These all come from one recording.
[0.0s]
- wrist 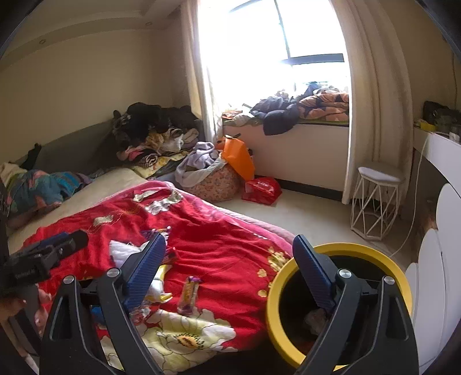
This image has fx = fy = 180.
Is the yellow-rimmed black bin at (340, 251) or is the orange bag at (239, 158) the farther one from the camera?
the orange bag
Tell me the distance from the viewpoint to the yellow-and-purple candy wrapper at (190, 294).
25 cm
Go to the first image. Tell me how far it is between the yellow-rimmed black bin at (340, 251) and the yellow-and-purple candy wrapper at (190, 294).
30 cm
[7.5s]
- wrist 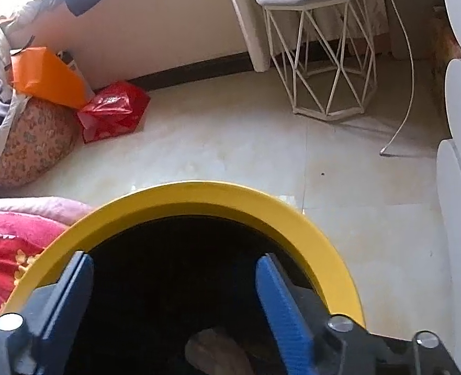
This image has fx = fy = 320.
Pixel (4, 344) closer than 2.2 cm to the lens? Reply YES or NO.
NO
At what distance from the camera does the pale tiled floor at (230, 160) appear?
107 cm
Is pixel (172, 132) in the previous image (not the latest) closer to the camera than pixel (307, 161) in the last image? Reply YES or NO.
NO
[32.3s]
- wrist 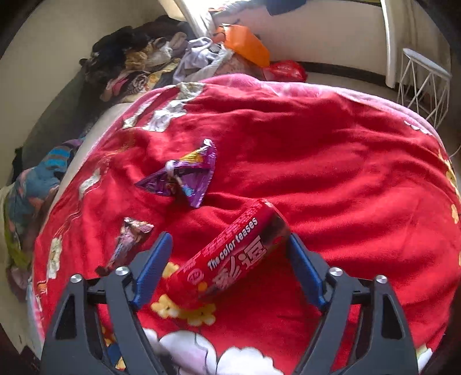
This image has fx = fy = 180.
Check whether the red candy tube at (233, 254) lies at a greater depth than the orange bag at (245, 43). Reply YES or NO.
NO
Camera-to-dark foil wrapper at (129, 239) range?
15 cm
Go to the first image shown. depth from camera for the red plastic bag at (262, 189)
155 cm
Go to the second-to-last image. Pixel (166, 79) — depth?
153 cm
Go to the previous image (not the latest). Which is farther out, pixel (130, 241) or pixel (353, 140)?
pixel (353, 140)
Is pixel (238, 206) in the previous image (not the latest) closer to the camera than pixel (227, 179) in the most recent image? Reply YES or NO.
NO
